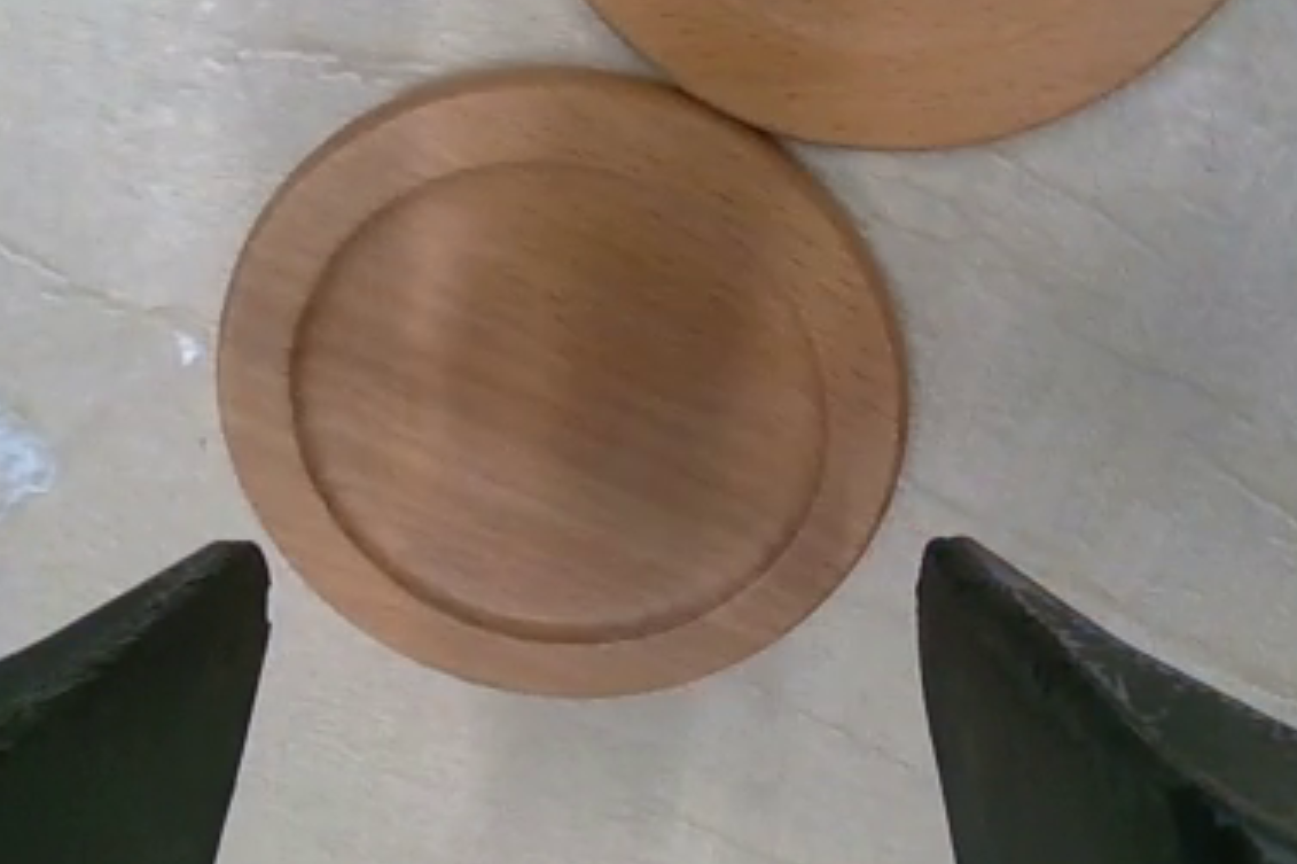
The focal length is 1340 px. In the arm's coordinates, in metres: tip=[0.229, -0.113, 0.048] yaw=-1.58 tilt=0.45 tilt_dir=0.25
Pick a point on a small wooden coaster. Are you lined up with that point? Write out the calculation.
Small wooden coaster: pixel (565, 380)
Where the gripper would land: (627, 446)
Gap right in the picture ≈ -0.008 m
Gap up in the picture ≈ 0.010 m
Picture right, in the arm's axes = (cos(yaw), sin(yaw)) = (cos(-1.58), sin(-1.58)) = (-0.009, -1.000)
Picture up, in the arm's axes = (-sin(yaw), cos(yaw)) = (1.000, -0.009)
Move = gap right · picture right + gap up · picture up = -0.008 · (-0.009, -1.000) + 0.010 · (1.000, -0.009) = (0.010, 0.008) m
Goal = tip + move = (0.229, -0.113) + (0.010, 0.008) = (0.239, -0.105) m
Length of the move = √(0.010² + 0.008²) = 0.013 m
Lined up (within 0.02 m)? 0.013 < 0.02, so yes
